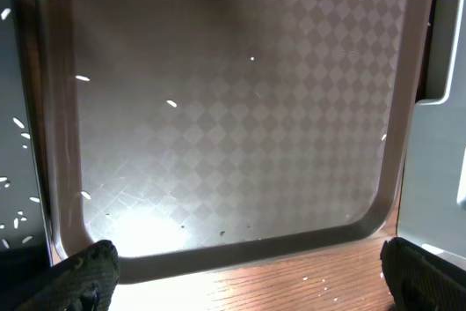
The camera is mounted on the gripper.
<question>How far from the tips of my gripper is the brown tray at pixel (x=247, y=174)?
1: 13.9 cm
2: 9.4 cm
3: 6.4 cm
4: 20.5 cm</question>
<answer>1</answer>
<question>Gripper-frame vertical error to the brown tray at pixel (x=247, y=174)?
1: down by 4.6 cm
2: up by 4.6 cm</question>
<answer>1</answer>
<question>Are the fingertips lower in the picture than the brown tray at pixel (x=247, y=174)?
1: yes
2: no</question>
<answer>1</answer>
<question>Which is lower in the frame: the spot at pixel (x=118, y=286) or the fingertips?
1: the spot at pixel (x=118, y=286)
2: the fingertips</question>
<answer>1</answer>
